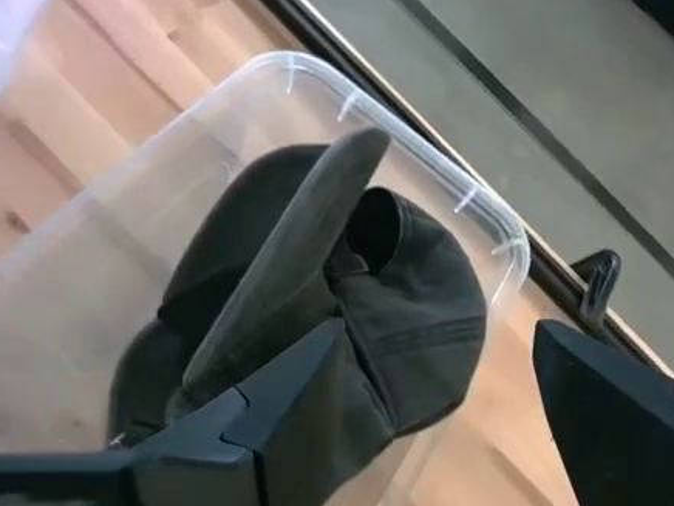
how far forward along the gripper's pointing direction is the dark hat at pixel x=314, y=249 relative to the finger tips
approx. 10.8 centimetres
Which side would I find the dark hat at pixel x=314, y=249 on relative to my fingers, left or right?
left
